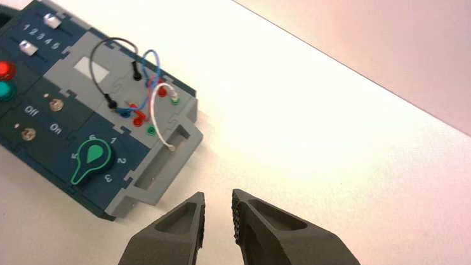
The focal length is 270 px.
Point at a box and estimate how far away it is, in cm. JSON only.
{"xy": [88, 166], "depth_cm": 33.2}
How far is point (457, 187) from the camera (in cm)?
45.3
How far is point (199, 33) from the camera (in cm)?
51.9
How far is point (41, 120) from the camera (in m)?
0.369
